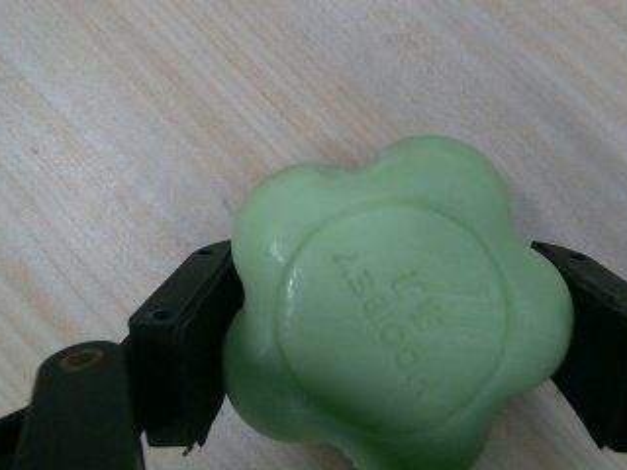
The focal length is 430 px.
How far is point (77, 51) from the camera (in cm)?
10.7
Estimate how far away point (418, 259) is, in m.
0.060
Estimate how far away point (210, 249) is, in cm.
8.9
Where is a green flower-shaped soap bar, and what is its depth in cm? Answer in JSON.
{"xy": [402, 326], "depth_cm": 6.0}
